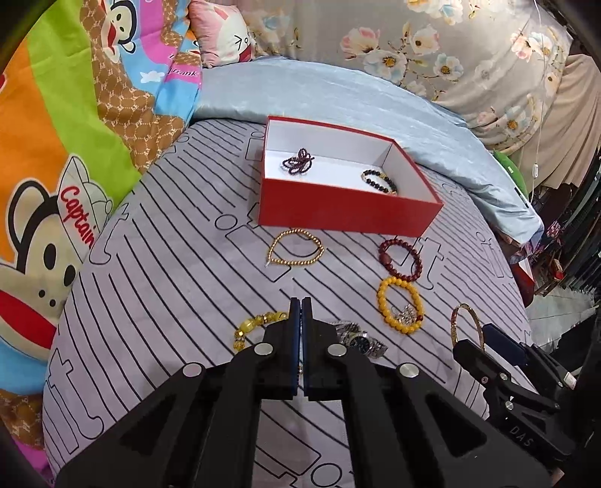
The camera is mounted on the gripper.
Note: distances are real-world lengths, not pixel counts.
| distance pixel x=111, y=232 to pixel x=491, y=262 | 56.9 centimeters |
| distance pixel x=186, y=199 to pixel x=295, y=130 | 20.4 centimeters |
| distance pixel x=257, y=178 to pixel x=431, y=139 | 54.8 centimeters |
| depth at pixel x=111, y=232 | 20.5 centimeters |
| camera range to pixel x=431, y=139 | 55.0 centimeters |
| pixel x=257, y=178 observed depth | 31.3 centimeters |
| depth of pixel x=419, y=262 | 26.7 centimeters |
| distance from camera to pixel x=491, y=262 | 30.4 centimeters |
